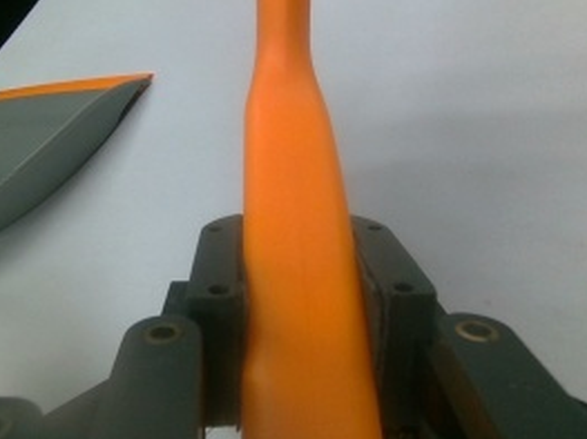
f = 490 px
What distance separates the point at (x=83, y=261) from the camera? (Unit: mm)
The camera is 213 millimeters from the point at (x=83, y=261).

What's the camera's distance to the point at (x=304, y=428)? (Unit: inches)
It's about 2.8 inches away.

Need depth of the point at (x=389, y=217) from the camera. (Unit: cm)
Close to 16.2 centimeters.

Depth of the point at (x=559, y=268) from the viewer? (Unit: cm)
13.3 centimeters from the camera.

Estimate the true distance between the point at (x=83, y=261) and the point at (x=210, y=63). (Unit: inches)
5.0 inches

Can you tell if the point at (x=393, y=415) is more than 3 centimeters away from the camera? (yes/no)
Yes

